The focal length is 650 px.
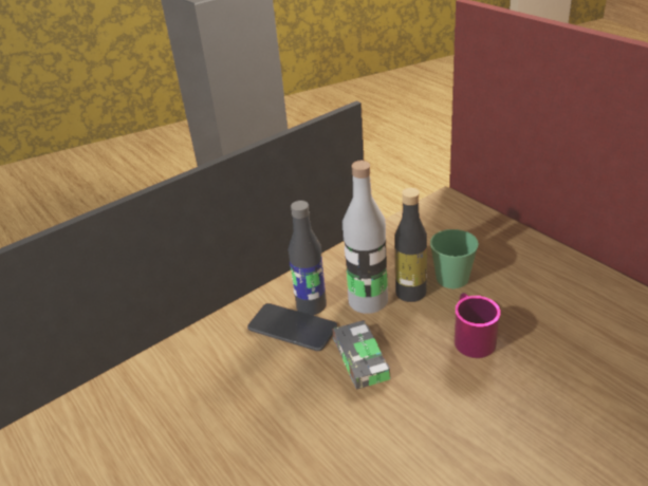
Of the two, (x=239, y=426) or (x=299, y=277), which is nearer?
(x=239, y=426)

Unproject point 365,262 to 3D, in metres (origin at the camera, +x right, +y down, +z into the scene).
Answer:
(0.074, 0.035, 1.162)

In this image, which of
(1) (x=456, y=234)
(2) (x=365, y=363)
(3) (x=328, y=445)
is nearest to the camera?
(3) (x=328, y=445)

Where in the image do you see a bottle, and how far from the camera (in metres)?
[410,250], 1.176 metres

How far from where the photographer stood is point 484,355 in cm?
112.1

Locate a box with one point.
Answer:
[360, 354]

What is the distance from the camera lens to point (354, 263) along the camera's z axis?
1172 millimetres

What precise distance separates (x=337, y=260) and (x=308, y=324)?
0.205m

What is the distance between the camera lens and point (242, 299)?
1.296m

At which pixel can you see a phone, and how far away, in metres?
(292, 326), 1.211 metres

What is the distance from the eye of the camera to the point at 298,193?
5.633 ft

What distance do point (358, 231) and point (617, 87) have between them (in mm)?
524

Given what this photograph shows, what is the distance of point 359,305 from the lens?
1.229 meters

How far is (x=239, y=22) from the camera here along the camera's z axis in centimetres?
216.8

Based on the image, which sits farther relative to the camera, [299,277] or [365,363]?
[299,277]

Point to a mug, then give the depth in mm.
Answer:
(476, 335), 1092 mm

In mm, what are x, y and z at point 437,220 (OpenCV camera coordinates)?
(255, -51, 1459)

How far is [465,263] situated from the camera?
1.225 metres

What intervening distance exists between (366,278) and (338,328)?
0.334 feet

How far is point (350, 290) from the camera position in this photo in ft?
4.019

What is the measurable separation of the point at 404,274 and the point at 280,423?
35.5 centimetres
